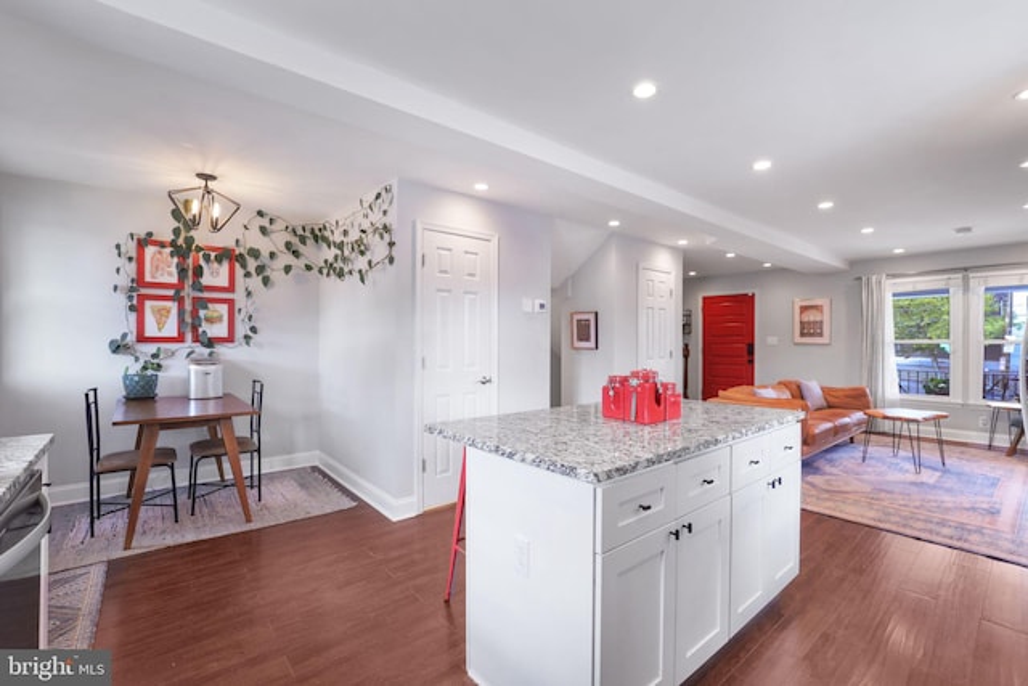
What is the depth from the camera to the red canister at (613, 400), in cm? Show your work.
Edges: (617, 374), (614, 420)
Physical size across the view ≈ 20.8 cm
Apparent size = √((617 − 614)² + (420 − 374)²) = 46 px
Focal length ≈ 480 px
Distance = focal length × physical size / apparent size = 480 × 20.8 / 46 = 217.0 cm
